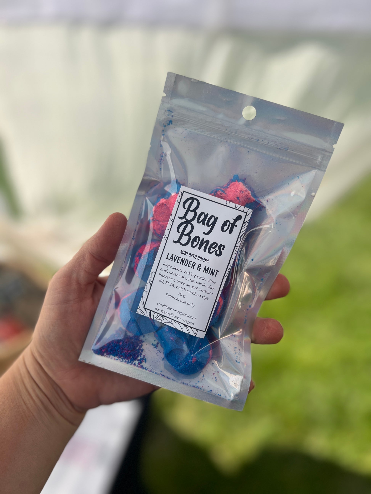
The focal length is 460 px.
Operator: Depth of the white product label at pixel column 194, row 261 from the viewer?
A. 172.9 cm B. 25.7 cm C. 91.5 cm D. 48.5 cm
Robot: B.
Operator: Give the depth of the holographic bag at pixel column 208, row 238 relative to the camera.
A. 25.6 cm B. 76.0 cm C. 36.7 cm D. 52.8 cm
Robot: A.
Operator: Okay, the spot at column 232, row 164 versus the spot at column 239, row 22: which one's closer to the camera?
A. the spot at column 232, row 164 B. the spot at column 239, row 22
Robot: A.
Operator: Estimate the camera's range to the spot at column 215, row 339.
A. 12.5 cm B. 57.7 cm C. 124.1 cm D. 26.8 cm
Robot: D.
